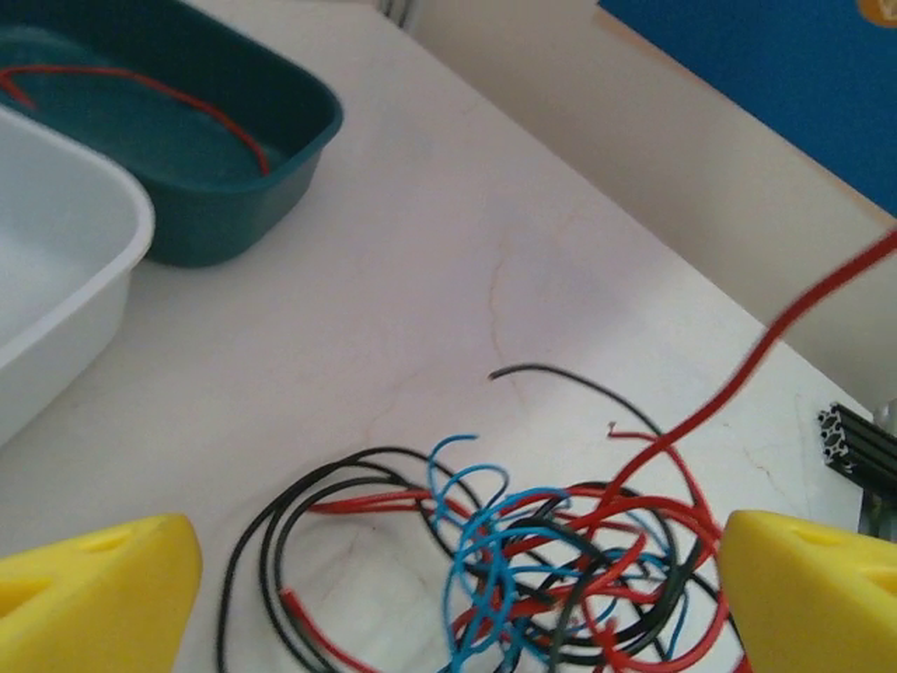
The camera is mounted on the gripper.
The arm's lateral step to align the jaws with the ribbed white plastic tub at (x=76, y=216) is 17.2cm to the left.
Along the gripper's own axes, the teal bin at (x=216, y=202) is offset from the fingertips by 11.2cm to the left, 1.7cm up and 18.8cm forward.
The axial distance from the jaws to the ribbed white plastic tub at (x=76, y=216) is 17.5cm.
